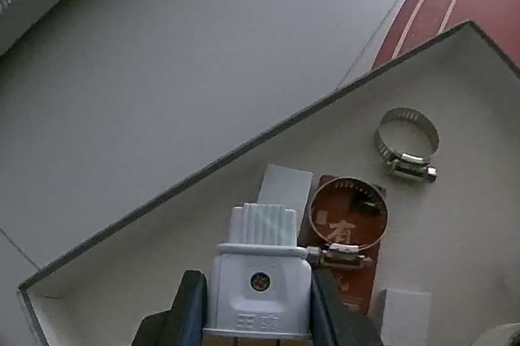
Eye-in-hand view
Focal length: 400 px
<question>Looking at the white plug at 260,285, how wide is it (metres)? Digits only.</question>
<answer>0.028</answer>
